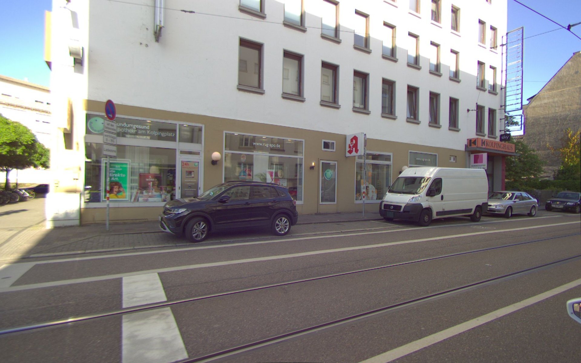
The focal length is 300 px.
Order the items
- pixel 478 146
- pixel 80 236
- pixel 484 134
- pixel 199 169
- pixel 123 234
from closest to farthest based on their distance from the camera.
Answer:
pixel 80 236, pixel 123 234, pixel 199 169, pixel 478 146, pixel 484 134

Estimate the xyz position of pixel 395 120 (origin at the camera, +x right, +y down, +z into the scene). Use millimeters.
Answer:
(5945, -3543, 17294)

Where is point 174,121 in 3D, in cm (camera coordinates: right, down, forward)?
(-461, -233, 1160)

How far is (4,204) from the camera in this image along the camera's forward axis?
15267mm

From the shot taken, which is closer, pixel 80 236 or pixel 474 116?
pixel 80 236

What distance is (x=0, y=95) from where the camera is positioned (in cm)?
4190

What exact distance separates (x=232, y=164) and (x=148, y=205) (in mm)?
3785

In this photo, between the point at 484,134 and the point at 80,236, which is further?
the point at 484,134

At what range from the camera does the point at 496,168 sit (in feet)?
76.7

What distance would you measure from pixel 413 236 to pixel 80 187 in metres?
10.5

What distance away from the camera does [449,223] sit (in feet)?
40.2

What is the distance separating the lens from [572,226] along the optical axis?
11.6 metres

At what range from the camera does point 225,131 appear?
41.7ft

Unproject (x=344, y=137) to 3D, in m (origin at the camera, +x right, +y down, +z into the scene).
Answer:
(2.65, -2.29, 15.29)

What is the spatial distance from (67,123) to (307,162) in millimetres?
9206

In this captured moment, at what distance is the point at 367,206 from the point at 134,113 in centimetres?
1181

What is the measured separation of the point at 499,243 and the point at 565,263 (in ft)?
6.11

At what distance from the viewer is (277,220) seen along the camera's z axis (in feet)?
30.0

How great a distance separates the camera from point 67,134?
9.46 meters

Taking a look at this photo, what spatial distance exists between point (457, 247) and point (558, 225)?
26.6ft

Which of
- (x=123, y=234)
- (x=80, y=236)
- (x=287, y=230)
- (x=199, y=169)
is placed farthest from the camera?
(x=199, y=169)

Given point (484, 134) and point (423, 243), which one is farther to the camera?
point (484, 134)

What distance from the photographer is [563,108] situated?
51.1 meters
